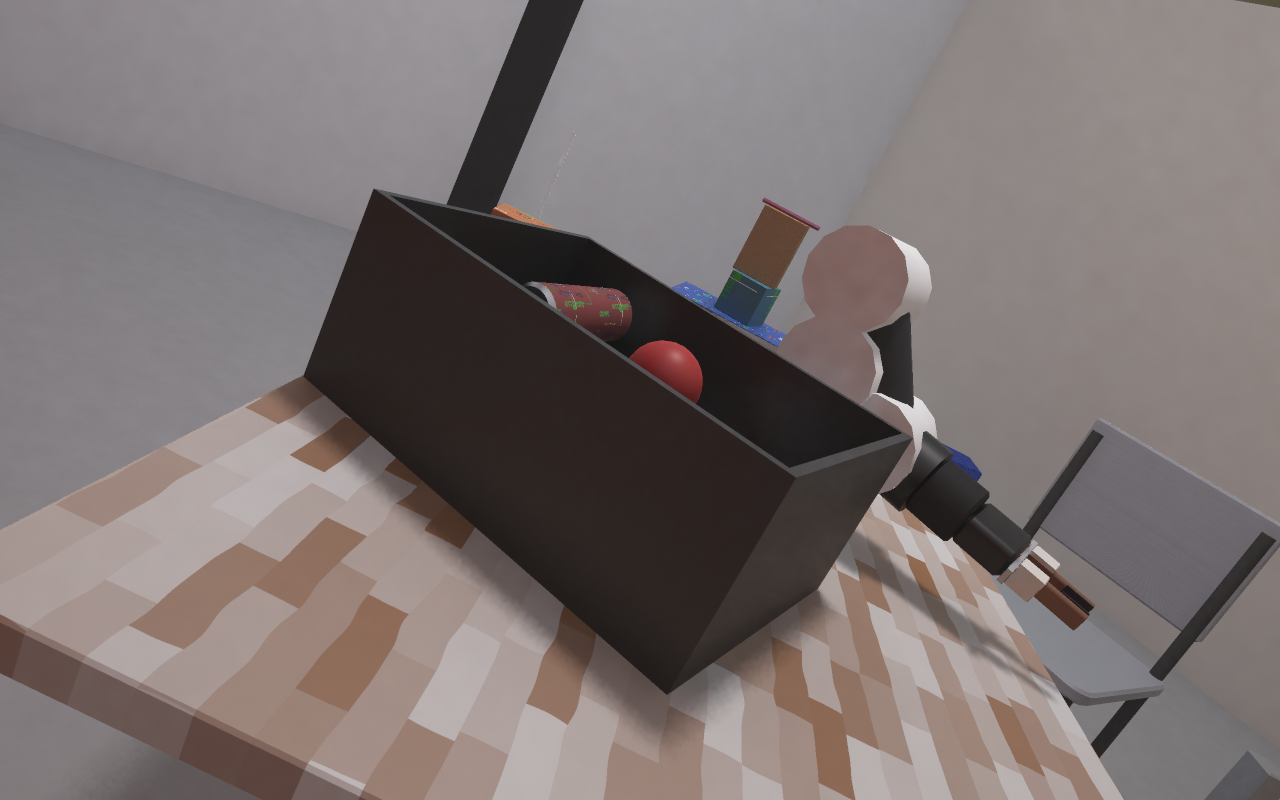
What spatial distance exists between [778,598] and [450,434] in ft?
0.93

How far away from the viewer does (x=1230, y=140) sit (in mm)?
3647

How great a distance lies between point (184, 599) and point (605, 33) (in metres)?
3.79

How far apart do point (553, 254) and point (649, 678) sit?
47.1cm

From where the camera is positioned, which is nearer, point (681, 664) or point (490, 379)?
point (681, 664)

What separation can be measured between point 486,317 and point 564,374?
0.08m

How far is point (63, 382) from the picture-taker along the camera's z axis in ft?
5.79

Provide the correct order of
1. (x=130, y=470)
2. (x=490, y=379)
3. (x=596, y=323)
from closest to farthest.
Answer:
(x=130, y=470) < (x=490, y=379) < (x=596, y=323)

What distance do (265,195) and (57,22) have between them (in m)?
0.85

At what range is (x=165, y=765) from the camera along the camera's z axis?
1120mm

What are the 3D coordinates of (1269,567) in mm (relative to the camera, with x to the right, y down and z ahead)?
(2407, 641, 3297)

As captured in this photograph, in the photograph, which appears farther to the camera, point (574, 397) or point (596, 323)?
point (596, 323)

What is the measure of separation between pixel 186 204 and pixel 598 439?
300.2 cm

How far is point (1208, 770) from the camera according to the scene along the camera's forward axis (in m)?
2.70

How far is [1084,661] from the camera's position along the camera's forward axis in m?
1.66

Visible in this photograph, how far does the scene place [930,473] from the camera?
883 mm

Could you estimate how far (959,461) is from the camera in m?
3.19

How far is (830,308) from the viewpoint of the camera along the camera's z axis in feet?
2.90

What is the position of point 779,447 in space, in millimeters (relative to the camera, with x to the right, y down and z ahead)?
(133, 45, 819)

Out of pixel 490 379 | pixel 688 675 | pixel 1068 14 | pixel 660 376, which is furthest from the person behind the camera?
pixel 1068 14

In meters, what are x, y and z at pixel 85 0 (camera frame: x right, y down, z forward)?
(-1.837, -1.324, 2.856)

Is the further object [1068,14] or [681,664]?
[1068,14]

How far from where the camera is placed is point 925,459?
88.2cm
